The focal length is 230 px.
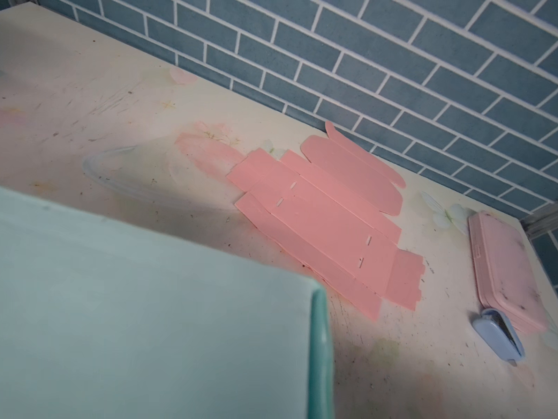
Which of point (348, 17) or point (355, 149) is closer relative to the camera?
point (348, 17)

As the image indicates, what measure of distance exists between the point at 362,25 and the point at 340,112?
142 mm

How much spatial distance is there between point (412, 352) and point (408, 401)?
5.3cm

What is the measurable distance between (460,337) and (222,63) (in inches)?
23.77

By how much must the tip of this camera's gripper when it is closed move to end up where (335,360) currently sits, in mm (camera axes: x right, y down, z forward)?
(70, 105, 173)

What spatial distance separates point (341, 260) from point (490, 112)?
0.398 meters

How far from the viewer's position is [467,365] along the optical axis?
319 millimetres

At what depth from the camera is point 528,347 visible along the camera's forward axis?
37.1 cm

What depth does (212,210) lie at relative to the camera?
0.320 m

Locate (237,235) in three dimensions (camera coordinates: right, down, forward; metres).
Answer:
(-0.056, 0.034, 0.311)

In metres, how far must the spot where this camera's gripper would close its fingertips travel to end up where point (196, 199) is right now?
0.262

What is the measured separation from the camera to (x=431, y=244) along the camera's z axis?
0.429m

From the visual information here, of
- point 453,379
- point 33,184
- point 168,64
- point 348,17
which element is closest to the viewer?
point 33,184

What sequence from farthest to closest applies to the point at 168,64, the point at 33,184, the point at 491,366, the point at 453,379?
the point at 168,64 → the point at 491,366 → the point at 453,379 → the point at 33,184

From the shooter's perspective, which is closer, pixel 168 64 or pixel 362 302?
pixel 362 302

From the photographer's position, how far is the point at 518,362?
0.349 metres

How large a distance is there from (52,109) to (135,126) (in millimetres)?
109

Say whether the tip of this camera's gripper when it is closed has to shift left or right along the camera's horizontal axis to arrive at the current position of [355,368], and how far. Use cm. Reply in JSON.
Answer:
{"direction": "right", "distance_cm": 9.2}

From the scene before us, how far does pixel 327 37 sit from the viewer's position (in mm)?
431

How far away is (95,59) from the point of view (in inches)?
16.28

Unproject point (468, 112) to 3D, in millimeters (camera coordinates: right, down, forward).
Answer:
(351, -169, 469)

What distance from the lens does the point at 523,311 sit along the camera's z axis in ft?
1.199

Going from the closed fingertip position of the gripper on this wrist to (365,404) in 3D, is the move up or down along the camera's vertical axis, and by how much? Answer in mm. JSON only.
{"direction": "down", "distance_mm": 140}

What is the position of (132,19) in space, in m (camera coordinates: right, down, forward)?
(-0.293, -0.353, 0.469)

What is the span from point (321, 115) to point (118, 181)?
0.411m

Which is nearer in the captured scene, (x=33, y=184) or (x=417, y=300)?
(x=33, y=184)

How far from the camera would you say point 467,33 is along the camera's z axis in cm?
39.4
